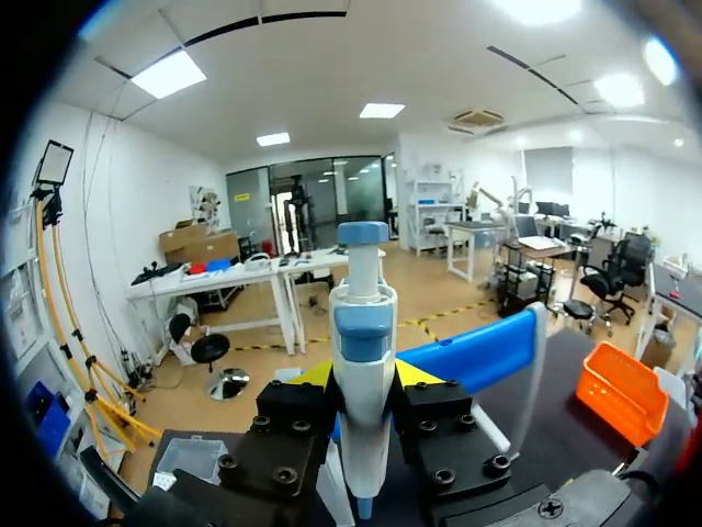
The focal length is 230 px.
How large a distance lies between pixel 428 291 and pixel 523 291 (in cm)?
117.9

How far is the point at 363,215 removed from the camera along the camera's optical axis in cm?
578.0

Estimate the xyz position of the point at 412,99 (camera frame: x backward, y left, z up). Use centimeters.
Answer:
(-255.7, -71.2, 248.3)

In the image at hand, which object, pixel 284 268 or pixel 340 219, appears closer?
pixel 284 268

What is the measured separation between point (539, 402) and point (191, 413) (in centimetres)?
190.0

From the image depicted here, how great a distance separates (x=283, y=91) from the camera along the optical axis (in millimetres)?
2038

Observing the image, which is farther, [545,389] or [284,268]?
[284,268]

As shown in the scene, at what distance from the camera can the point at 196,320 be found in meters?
2.195

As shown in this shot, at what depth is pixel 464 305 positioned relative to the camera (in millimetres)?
2353

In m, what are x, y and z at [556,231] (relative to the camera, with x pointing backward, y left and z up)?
(-3.656, -4.166, 0.940)

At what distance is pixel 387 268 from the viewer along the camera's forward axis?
12.574 feet

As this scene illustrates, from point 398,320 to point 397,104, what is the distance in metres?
2.976

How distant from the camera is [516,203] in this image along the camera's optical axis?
245.0 centimetres

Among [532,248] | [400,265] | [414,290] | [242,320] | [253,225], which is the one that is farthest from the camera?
[253,225]

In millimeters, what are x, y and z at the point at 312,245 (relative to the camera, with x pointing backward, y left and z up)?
(-3027, 669, 390)

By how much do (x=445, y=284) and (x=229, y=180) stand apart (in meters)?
5.425

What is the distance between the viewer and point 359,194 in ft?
18.423

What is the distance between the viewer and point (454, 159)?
432.4 centimetres

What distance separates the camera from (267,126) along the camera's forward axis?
3.077 metres

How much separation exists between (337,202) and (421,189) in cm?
216.5

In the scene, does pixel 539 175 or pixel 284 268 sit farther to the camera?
pixel 539 175

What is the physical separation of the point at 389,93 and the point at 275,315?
10.504 ft

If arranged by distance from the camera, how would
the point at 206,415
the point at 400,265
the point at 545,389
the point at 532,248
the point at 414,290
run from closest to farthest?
the point at 545,389 → the point at 206,415 → the point at 532,248 → the point at 414,290 → the point at 400,265
